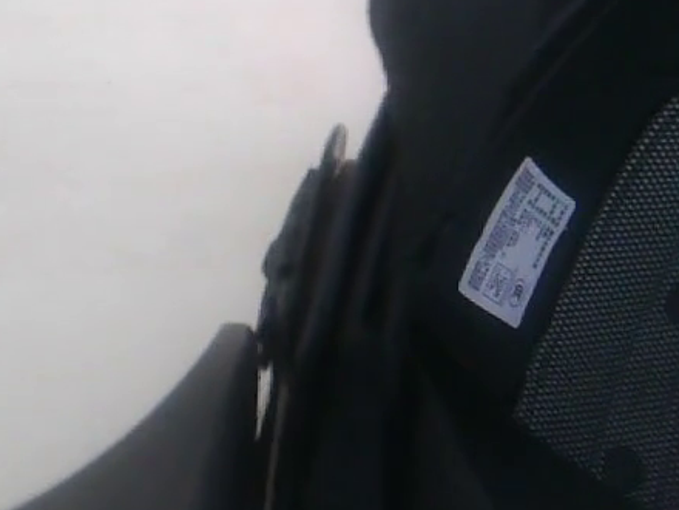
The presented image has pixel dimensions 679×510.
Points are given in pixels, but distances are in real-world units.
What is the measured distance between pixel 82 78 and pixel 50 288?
7.9cm

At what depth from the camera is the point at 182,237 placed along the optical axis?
0.270m

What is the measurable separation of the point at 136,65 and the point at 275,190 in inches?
2.84

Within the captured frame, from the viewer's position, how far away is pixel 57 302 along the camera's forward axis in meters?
0.266

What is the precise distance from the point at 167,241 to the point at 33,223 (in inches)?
1.92

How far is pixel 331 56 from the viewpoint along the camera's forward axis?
0.283 metres

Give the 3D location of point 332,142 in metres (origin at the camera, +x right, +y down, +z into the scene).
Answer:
(-0.002, -0.039, 0.263)

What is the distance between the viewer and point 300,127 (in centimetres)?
27.8

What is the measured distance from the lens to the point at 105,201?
272mm

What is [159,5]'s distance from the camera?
286 millimetres

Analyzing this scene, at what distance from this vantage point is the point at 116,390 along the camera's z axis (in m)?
0.261

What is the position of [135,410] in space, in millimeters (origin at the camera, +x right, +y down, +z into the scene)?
(-69, 52, 259)

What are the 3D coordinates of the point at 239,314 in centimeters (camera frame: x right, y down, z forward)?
(-3.5, 2.1, 26.5)

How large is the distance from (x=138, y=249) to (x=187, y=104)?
0.057 m

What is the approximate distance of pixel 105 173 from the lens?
27.4 cm

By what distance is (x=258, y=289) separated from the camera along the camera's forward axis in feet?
0.875

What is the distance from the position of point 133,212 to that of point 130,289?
0.091ft
